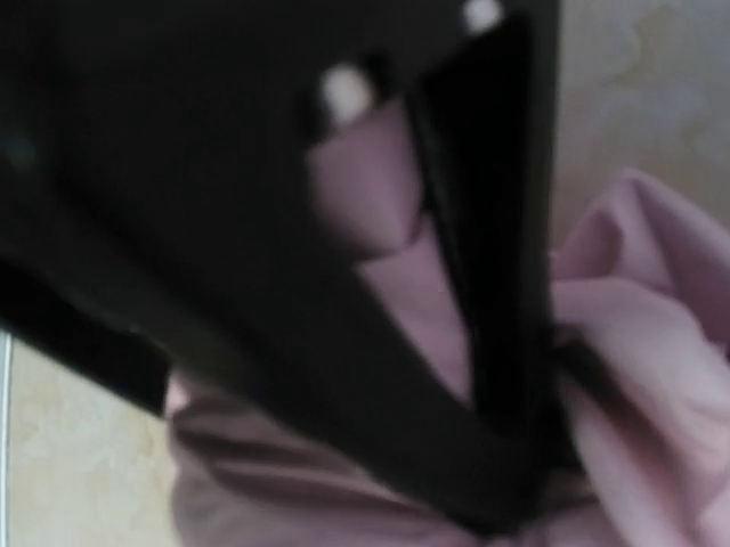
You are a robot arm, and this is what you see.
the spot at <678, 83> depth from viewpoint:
10.4 centimeters
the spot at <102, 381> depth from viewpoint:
10.5 centimeters
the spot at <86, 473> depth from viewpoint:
17.1 centimeters
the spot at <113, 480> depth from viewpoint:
16.4 centimeters
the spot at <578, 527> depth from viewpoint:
9.8 centimeters
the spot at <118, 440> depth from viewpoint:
16.6 centimeters
